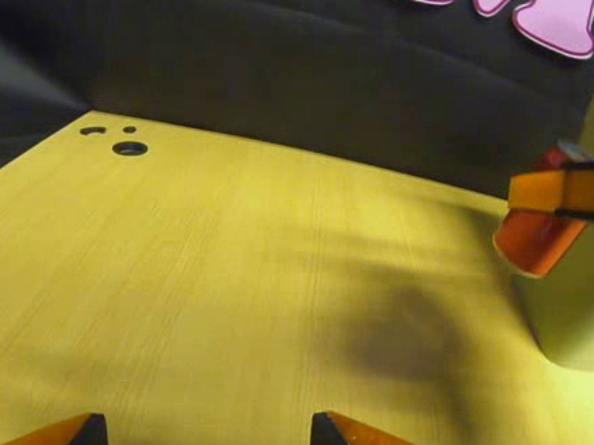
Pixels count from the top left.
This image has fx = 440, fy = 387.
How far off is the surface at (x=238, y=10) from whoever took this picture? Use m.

0.537 m

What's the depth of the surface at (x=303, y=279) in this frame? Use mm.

449 mm

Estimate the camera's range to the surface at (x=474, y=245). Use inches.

23.7 in

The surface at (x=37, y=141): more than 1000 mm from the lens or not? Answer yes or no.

no

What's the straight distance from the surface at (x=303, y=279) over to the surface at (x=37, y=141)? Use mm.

557 mm

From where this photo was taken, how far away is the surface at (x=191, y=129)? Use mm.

733 mm

